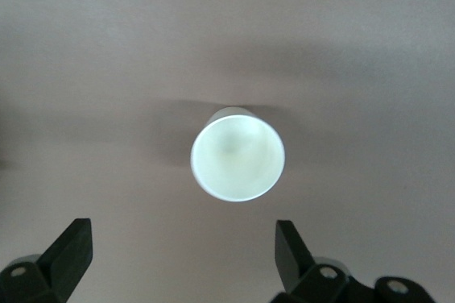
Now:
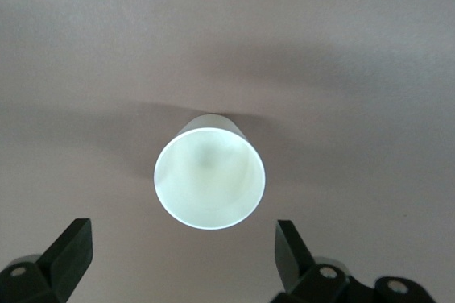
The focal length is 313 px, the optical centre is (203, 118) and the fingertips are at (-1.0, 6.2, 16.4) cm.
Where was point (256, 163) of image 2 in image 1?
[275, 145]
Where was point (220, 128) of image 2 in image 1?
[241, 117]
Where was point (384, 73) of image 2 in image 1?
[379, 64]
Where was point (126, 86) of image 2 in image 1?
[156, 87]
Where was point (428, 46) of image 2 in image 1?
[416, 38]
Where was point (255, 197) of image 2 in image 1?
[275, 174]
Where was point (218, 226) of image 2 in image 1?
[245, 198]
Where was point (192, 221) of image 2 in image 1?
[224, 195]
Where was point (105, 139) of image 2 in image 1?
[140, 134]
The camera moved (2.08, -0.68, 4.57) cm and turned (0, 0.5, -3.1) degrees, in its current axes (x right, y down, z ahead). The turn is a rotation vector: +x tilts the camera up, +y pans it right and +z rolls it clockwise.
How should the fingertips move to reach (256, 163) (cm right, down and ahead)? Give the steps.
In image 1: (275, 145)
Lens distortion: small
Corrected for the turn = (275, 145) rotated by (0, -0.5, 3.1) degrees = (271, 149)
Disparity in x = 271 - 256 = 15 px
Pixels from centre = 271 - 203 = 68 px
Depth = (focal length × move right - pixels from centre × move ahead) / disparity = (313 × 2.08 - 68 × 4.57) / 15 = (651.04 - 310.76) / 15 = 340.28 / 15 = 22.7 cm
Right of the camera = (x - centre x) × depth / focal length = (256 - 203) × 22.7 / 313 = 3.8 cm
Down from the camera = (y - centre y) × depth / focal length = (163 - 118) × 22.7 / 313 = 3.3 cm
From the fingertips = (right, down, depth) - fingertips = (3.8, 3.3, 22.7) - (-1.0, 6.2, 16.4) = (4.8, -2.9, 6.3) cm
Between the fingers? no
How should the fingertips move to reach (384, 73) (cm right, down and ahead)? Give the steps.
In image 1: (379, 64)
Lens distortion: small
Corrected for the turn = (379, 64) rotated by (0, -0.5, 3.1) degrees = (378, 74)
Disparity in x = 378 - 384 = -6 px, too small to triangulate
Depth ≈ 27.6 cm
Right of the camera ≈ 16.2 cm
Down from the camera ≈ -4.0 cm
From the fingertips = (right, down, depth) - fingertips = (16.2, -4.0, 27.6) - (-1.0, 6.2, 16.4) = (17.2, -10.2, 11.2) cm
Between the fingers? no
